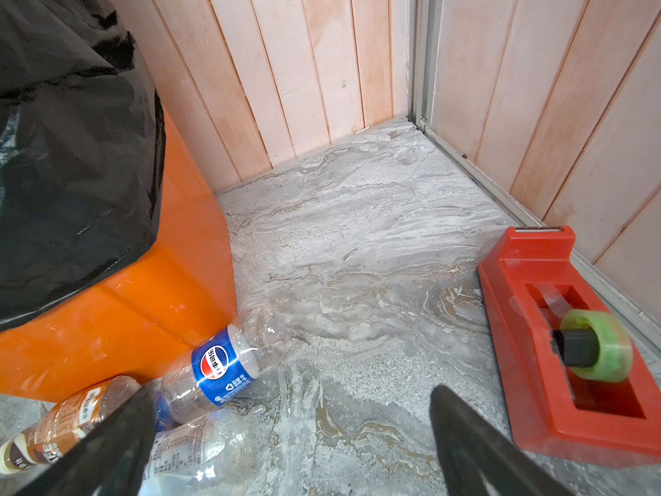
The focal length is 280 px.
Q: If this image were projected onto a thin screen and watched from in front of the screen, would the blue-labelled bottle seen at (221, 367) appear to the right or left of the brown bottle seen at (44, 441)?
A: right
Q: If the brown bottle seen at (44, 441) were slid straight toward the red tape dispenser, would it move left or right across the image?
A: right
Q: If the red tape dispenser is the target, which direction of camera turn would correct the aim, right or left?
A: right
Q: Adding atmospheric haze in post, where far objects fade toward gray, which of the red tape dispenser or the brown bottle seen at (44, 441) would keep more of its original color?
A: the red tape dispenser
